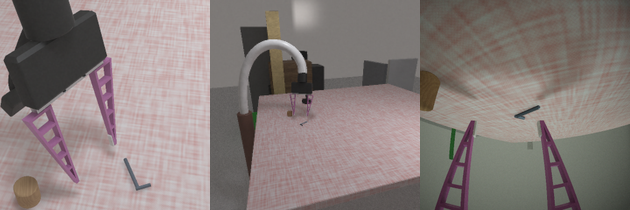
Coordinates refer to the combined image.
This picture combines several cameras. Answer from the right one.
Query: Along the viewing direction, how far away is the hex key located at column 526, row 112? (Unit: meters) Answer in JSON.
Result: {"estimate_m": 0.175}
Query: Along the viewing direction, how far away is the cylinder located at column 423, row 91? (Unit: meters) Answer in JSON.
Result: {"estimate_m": 0.069}
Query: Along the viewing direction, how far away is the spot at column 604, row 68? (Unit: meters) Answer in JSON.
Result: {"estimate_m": 0.090}
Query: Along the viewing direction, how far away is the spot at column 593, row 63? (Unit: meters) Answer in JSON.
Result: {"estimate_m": 0.085}
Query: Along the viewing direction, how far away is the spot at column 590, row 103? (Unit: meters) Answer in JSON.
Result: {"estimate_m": 0.165}
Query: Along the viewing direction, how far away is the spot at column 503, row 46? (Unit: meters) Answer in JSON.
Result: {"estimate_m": 0.068}
